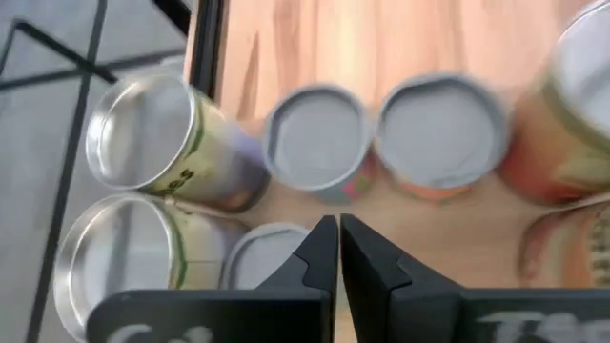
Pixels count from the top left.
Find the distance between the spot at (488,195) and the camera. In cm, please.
19.3 centimeters
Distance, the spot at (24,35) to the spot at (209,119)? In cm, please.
247.3 centimeters
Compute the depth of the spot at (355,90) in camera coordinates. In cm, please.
28.4 centimeters
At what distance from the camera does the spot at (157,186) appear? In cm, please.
15.2 centimeters
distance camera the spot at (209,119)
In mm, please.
163 millimeters
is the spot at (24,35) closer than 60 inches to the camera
no
